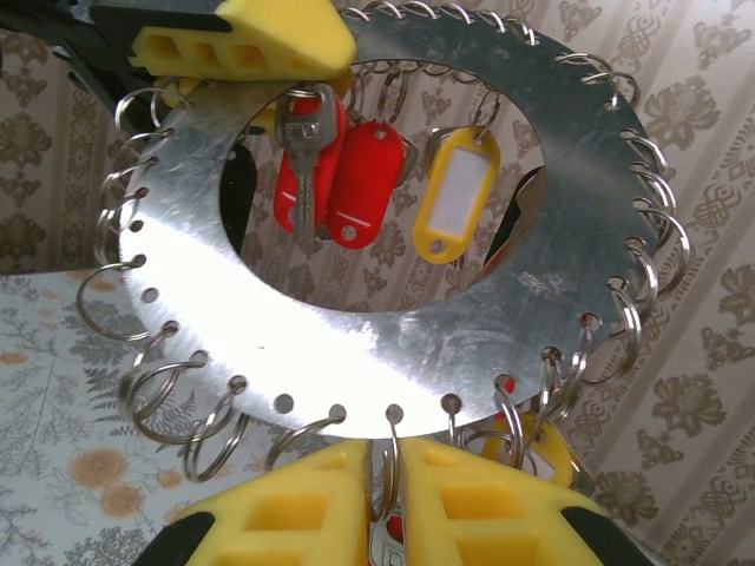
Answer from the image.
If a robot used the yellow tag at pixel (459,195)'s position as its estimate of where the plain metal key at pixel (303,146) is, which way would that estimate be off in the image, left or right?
right
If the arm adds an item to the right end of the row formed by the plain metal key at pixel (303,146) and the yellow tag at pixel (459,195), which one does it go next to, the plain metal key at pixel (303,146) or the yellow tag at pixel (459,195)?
the yellow tag
